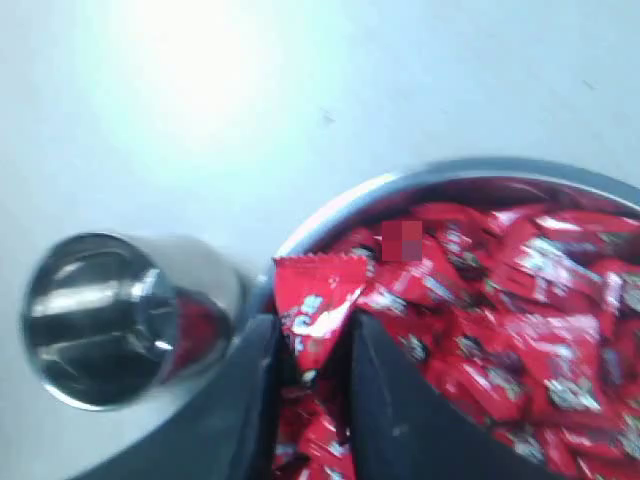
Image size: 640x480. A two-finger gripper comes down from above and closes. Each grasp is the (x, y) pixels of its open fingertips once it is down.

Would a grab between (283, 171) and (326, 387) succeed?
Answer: No

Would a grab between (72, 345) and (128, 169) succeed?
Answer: No

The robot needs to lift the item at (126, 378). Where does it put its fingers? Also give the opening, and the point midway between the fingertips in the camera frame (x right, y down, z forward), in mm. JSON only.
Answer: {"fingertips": [[135, 209], [169, 416]], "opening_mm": 89, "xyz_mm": [-71, 39, 213]}

